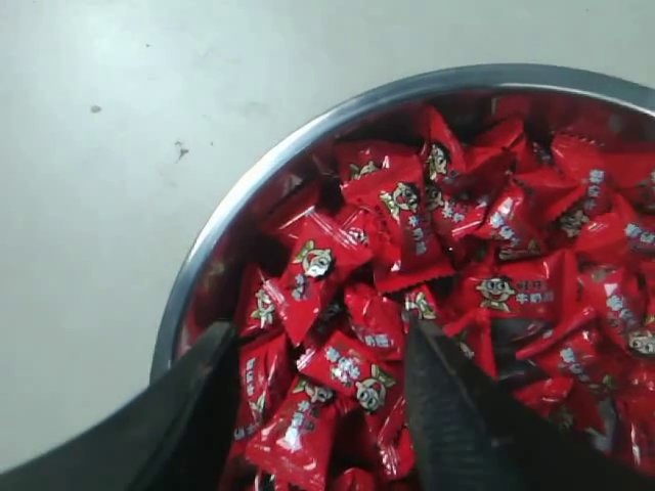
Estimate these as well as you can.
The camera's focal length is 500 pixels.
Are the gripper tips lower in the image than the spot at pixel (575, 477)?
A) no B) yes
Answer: A) no
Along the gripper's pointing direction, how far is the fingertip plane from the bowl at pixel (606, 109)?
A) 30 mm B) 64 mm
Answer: B) 64 mm
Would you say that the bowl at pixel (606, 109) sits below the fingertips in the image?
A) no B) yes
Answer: A) no
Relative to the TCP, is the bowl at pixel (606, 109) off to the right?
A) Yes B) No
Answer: A) Yes
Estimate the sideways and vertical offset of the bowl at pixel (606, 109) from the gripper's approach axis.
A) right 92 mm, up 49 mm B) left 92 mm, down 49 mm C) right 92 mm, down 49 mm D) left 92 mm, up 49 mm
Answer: A) right 92 mm, up 49 mm
